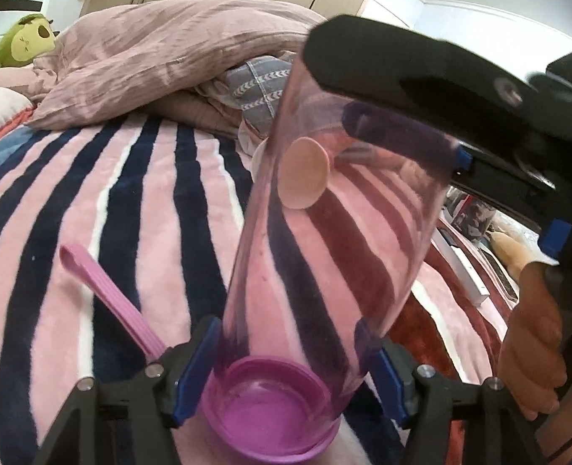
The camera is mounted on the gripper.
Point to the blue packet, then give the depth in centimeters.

Can't see any blue packet.

Find a purple lid and give the pixel.

(271, 426)

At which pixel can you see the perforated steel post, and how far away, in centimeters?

Not in this picture.

What's the camera depth reading for the pink strap located at (111, 292) in centimeters? Just the number.

11.8

